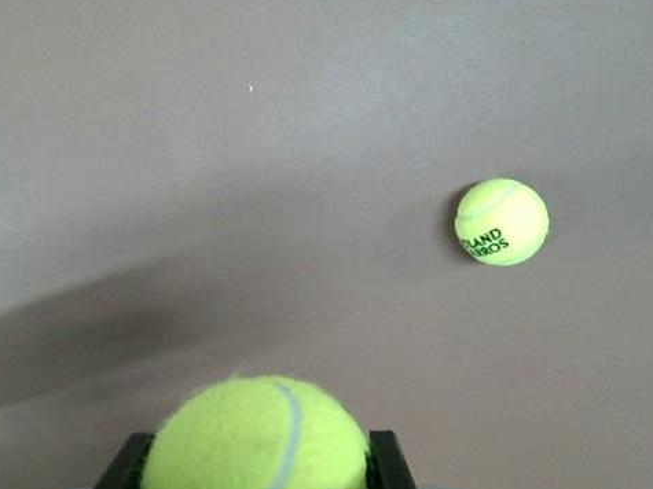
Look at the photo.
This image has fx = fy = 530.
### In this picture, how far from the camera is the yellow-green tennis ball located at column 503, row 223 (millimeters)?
389 mm

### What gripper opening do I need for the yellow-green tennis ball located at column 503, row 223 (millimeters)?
67 mm

